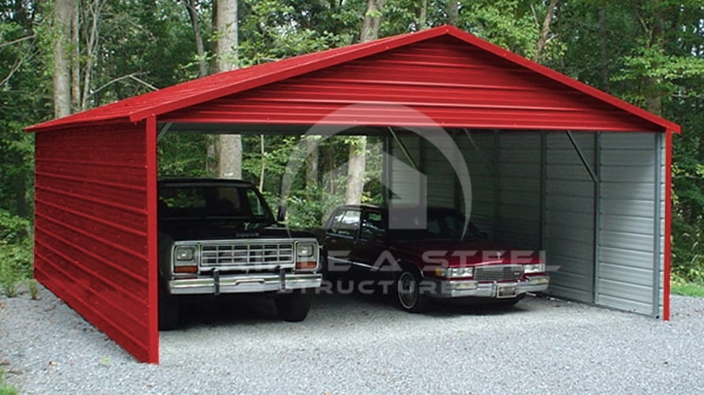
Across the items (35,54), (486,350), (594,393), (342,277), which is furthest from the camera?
(35,54)

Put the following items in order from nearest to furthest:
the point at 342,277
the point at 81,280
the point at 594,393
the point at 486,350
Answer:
the point at 594,393 < the point at 486,350 < the point at 81,280 < the point at 342,277

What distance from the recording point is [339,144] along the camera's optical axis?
3053 centimetres

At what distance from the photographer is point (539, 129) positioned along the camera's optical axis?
11.3m

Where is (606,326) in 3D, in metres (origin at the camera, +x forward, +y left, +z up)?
(11.50, -3.35, -1.70)

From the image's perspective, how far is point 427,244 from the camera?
12781 millimetres

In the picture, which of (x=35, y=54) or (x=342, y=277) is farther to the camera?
(x=35, y=54)

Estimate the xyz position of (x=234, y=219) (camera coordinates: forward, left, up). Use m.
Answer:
(12.16, 1.64, -0.30)

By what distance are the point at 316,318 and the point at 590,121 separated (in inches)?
180

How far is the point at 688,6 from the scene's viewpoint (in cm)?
2277

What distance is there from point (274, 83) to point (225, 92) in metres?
0.68

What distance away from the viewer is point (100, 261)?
432 inches

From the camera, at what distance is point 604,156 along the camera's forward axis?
508 inches

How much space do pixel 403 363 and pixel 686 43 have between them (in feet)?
66.3

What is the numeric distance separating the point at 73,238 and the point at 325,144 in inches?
682

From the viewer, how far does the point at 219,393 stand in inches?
309

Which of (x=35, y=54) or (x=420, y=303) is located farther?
(x=35, y=54)

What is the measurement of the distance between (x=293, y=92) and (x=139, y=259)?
8.22ft

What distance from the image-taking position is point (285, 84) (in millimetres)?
9805

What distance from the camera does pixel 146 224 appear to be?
8.97 metres

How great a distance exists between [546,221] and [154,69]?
68.0 feet

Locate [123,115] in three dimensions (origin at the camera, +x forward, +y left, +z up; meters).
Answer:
(9.15, 2.40, 0.86)

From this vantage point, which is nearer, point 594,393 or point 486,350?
point 594,393
